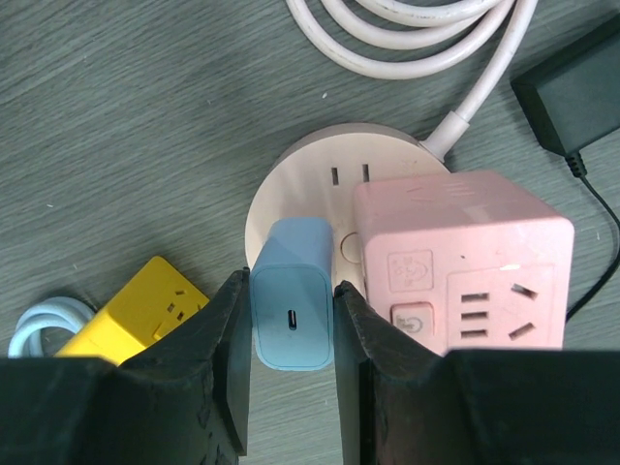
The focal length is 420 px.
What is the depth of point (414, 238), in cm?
11.8
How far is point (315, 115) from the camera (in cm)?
19.2
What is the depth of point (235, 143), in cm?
20.0
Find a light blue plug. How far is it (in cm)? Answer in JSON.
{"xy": [291, 286], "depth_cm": 13.4}
